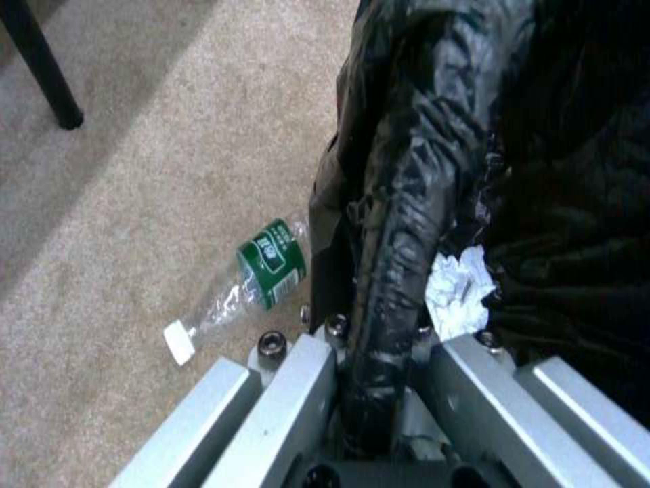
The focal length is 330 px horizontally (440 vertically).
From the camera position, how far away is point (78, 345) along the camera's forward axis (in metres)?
0.326

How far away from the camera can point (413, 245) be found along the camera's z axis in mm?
84

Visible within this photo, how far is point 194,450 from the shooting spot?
73 mm

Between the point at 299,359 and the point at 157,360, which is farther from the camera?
the point at 157,360

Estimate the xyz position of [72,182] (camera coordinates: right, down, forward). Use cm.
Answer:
(-28.4, -5.1, 37.6)

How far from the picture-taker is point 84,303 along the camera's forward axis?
1.113ft

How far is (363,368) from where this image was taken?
91 millimetres

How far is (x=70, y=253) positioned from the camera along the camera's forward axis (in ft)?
1.153

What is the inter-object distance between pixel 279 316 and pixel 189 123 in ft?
0.739

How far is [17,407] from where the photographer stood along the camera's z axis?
29.9 centimetres

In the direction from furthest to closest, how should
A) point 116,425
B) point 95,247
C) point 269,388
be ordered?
point 95,247 > point 116,425 > point 269,388

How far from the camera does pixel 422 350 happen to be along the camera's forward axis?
0.350 feet

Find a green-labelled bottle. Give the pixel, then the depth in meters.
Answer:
(261, 267), 0.340 meters

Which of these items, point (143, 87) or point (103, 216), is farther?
point (143, 87)

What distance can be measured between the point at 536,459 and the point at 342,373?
0.052 m

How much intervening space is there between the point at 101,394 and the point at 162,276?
0.102 meters

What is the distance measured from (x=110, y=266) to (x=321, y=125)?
29.5 cm

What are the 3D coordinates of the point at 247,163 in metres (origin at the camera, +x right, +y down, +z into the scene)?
(-0.097, -0.078, 0.434)
